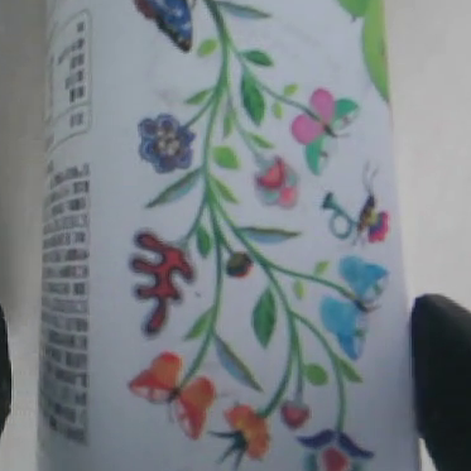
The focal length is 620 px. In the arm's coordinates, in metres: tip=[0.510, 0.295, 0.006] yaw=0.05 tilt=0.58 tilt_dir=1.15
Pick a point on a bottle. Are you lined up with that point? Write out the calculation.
Bottle: at (224, 356)
Spot straight below the gripper: (209, 345)
Gap right in the image ≈ -0.009 m (measured parallel to the ground, though from here the point appears right of the landing spot)
Gap up in the image ≈ 0.002 m
Image right, in the arm's axes = (cos(yaw), sin(yaw)) = (cos(0.05), sin(0.05)) = (0.999, 0.050)
Image up, in the arm's axes = (-sin(yaw), cos(yaw)) = (-0.050, 0.999)
Move = gap right × image right + gap up × image up = -0.009 × (0.999, 0.050) + 0.002 × (-0.050, 0.999) = (-0.009, 0.002) m
New position = tip + move = (0.510, 0.295) + (-0.009, 0.002) = (0.501, 0.297) m
Distance to move = √((-0.009)² + 0.002²) = 0.009 m
Lined up (within 0.02 m)? 0.009 < 0.02, so yes
